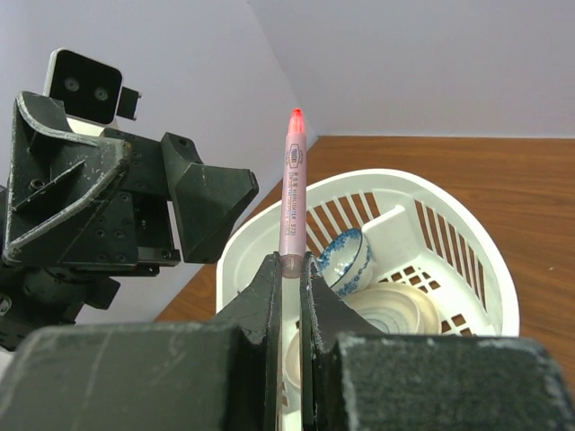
> Find the distance between the pen and the camera. Answer in centimeters. Reply in plain English.
It's roughly 15.6 cm from the lens.
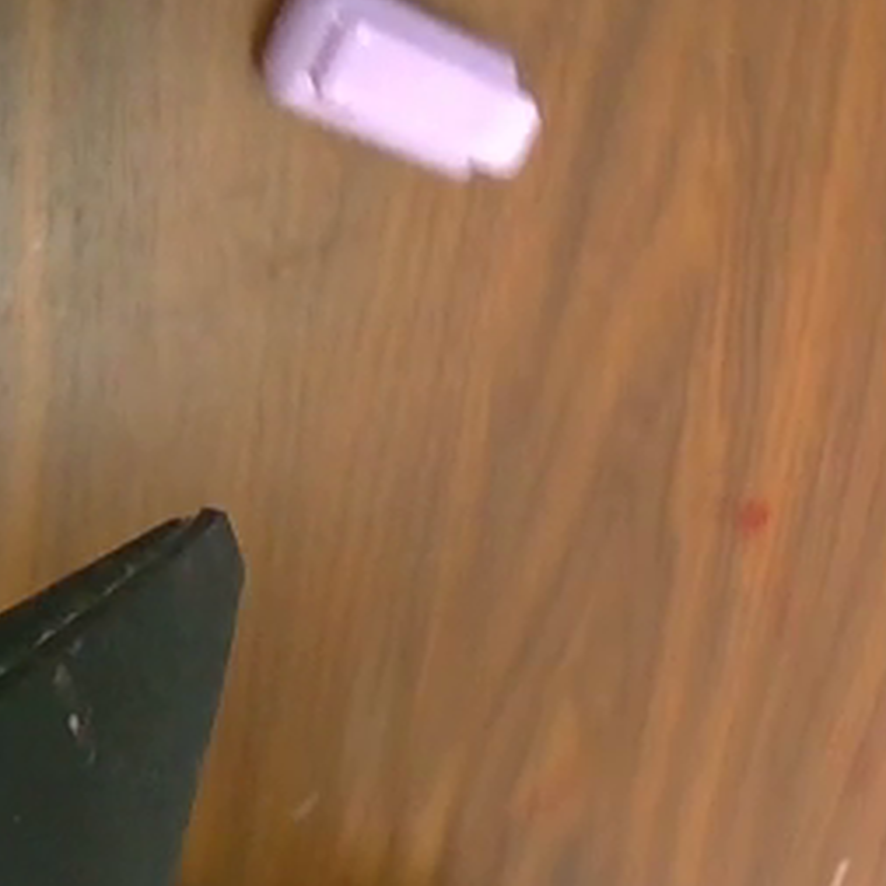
> Find the distance between the pink pen cap and the camera. Answer in centimeters. Reply in plain English.
It's roughly 22.9 cm from the lens.
